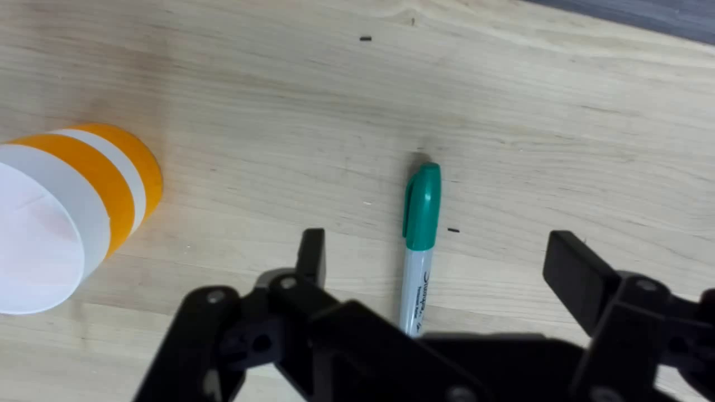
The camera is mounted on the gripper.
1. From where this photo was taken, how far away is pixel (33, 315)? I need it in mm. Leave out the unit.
282
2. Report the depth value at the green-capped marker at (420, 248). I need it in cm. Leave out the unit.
24.5
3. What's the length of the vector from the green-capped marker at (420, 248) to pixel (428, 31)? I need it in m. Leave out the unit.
0.122
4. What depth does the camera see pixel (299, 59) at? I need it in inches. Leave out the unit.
8.8
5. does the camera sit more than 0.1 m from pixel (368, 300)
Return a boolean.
true
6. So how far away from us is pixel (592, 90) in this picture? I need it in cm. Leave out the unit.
23.1
